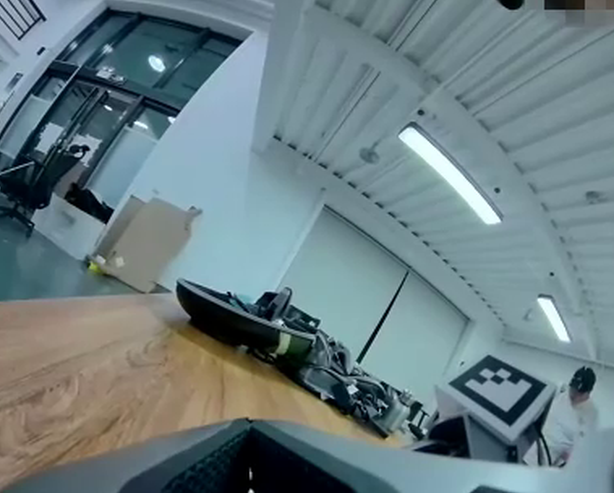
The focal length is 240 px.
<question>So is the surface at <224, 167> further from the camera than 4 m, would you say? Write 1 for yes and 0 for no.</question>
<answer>0</answer>
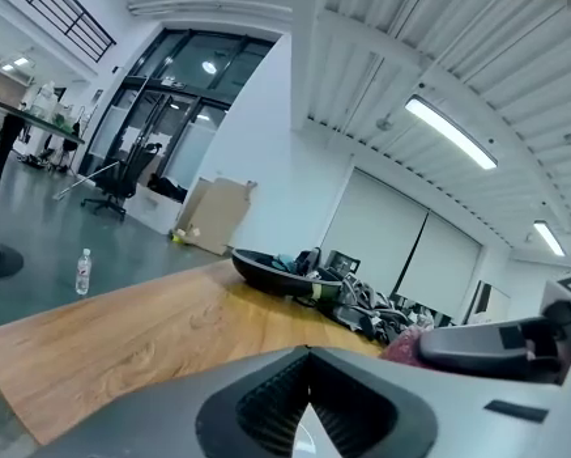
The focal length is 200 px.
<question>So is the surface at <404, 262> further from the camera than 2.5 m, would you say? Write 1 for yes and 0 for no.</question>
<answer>1</answer>
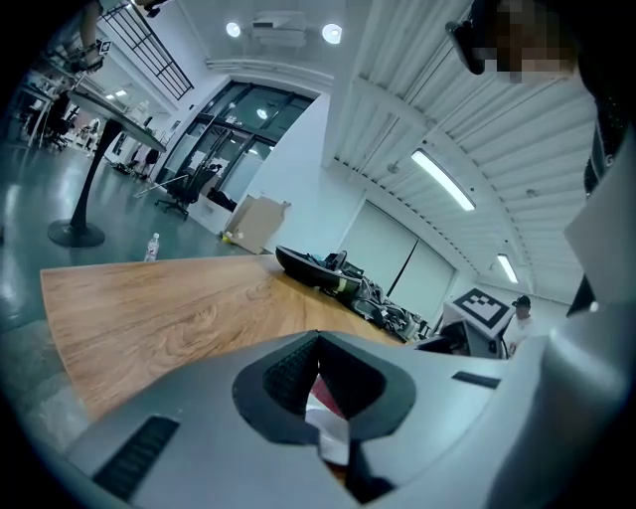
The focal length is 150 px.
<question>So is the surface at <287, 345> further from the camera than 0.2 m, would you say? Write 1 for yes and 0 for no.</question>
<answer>0</answer>
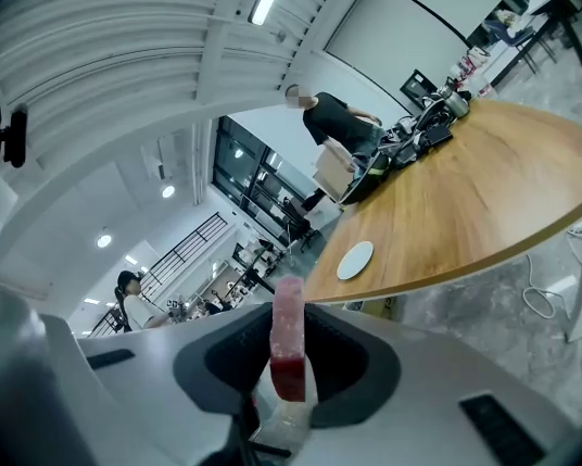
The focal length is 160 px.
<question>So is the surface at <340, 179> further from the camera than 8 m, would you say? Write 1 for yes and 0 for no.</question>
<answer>0</answer>
